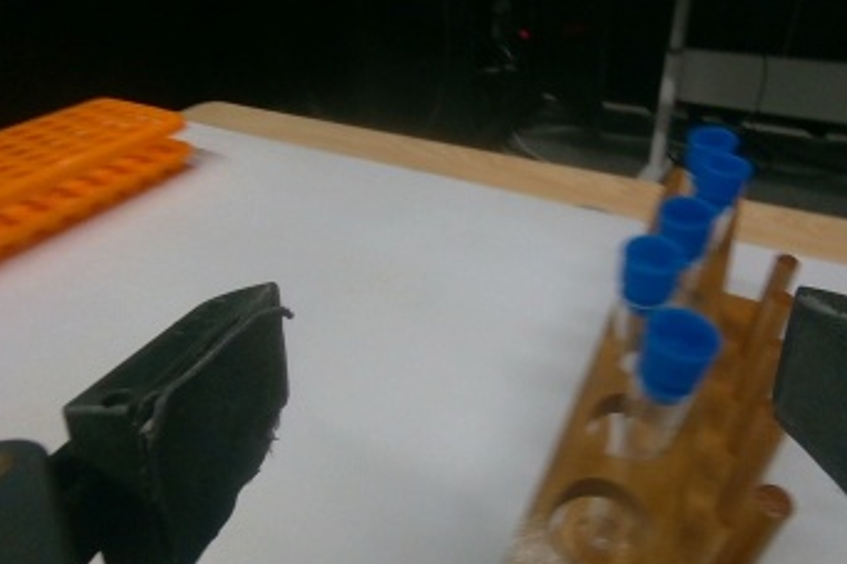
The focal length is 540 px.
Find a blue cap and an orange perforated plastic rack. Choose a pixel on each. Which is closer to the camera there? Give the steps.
Blue cap: pixel (682, 337), depth: about 12.6 cm
Orange perforated plastic rack: pixel (43, 174), depth: about 39.3 cm
Comparison: 12.6 < 39.3
Closer to the camera: blue cap
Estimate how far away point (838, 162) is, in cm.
174.6
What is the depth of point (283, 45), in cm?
154.1
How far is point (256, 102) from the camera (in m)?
1.608
